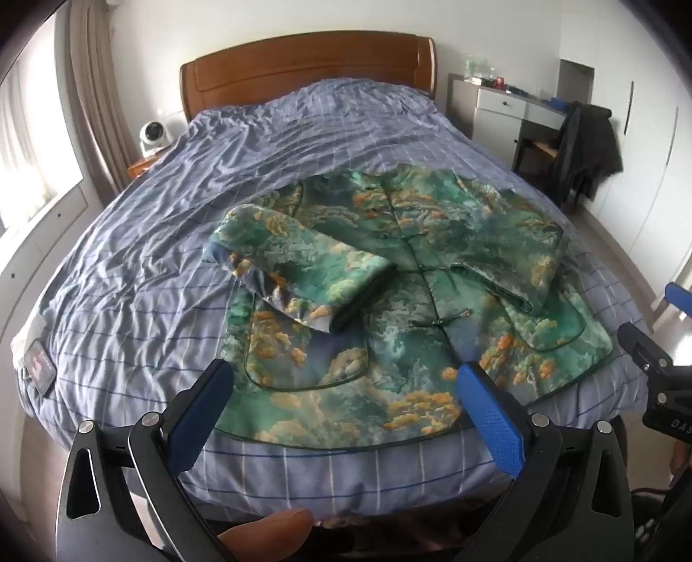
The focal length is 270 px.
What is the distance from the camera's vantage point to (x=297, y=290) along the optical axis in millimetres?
336

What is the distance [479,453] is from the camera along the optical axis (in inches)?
9.15

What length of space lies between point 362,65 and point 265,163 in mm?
1315

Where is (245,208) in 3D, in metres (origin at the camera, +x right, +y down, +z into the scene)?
(-0.185, -0.149, 0.463)

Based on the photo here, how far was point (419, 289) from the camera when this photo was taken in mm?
349

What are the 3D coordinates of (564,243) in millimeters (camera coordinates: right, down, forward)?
(400, -80, 357)

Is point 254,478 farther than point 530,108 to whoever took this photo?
No

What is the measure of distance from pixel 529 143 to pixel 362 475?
8.025ft

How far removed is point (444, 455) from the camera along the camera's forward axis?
23.9 centimetres

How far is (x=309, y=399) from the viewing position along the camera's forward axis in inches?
10.14

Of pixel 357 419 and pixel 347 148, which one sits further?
pixel 347 148

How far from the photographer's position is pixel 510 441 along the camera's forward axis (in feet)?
0.200

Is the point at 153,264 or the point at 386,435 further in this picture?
the point at 153,264

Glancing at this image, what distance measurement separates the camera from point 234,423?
0.768ft

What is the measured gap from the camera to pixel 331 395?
26.2 centimetres

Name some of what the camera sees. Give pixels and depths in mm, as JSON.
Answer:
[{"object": "jacket", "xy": [389, 329], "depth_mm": 307}, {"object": "bed", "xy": [173, 216], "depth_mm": 534}, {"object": "wooden headboard", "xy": [307, 65], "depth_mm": 1321}]

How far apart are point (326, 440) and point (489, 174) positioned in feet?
2.610

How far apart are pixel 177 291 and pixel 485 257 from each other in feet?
1.677
